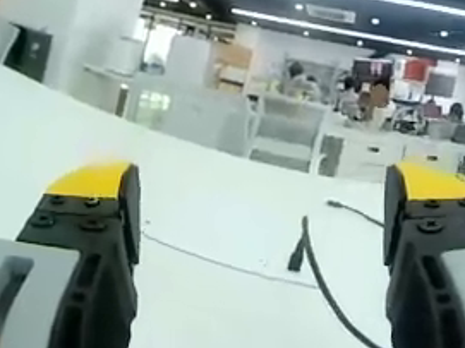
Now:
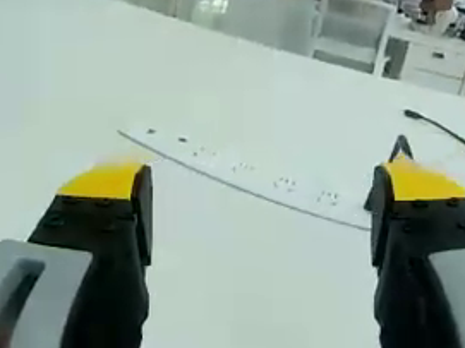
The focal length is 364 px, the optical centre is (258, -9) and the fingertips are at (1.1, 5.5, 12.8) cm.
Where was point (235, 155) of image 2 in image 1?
[186, 232]
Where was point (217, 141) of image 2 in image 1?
[163, 220]
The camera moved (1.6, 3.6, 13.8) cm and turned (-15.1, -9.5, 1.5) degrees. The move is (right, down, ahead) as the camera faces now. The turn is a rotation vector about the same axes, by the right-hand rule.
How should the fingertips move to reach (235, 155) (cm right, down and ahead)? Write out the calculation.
In image 1: (186, 232)
Lens distortion: too large to triangulate
Estimated depth ≈ 34.4 cm
Right of the camera ≈ -2.3 cm
Down from the camera ≈ 16.7 cm
From the fingertips = (right, down, depth) - fingertips = (-2.3, 16.7, 34.4) - (1.1, 5.5, 12.8) = (-3.4, 11.2, 21.6) cm
Would closing now pinch that exact spot? no
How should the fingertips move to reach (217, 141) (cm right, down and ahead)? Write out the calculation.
In image 1: (163, 220)
Lens distortion: too large to triangulate
Estimated depth ≈ 36.4 cm
Right of the camera ≈ -4.4 cm
Down from the camera ≈ 16.0 cm
From the fingertips = (right, down, depth) - fingertips = (-4.4, 16.0, 36.4) - (1.1, 5.5, 12.8) = (-5.5, 10.5, 23.6) cm
Would closing now pinch that exact spot? no
